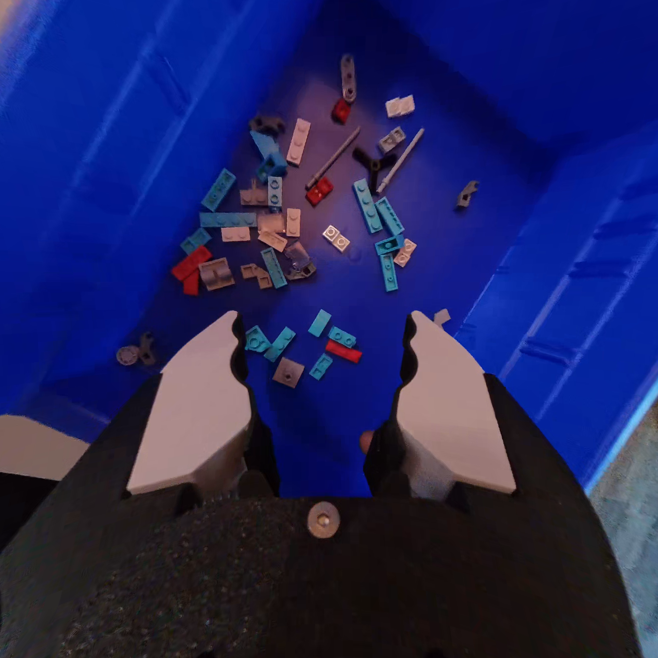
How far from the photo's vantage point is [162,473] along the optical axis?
0.060 m

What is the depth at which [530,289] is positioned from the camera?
163mm

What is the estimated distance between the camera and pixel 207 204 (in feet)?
0.522

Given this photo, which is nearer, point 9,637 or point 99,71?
point 9,637

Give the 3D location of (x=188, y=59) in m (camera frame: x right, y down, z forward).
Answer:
(-0.051, -0.098, 0.101)

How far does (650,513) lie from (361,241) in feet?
6.458

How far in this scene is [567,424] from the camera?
0.115 metres

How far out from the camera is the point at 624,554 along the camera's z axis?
1242 mm

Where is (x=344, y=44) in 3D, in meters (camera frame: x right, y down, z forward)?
(0.009, -0.167, 0.162)

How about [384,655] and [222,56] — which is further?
[222,56]

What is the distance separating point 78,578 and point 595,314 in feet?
0.619

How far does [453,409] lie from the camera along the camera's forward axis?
77 millimetres

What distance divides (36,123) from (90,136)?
15mm

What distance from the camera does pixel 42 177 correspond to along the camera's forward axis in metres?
0.080

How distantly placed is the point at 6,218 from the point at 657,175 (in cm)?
25.8

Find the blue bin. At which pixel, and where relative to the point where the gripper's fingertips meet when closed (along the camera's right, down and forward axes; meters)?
[106, 160], offset (-0.074, -0.049, -0.050)

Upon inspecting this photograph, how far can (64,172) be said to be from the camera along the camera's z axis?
84 millimetres

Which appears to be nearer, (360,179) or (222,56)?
(222,56)
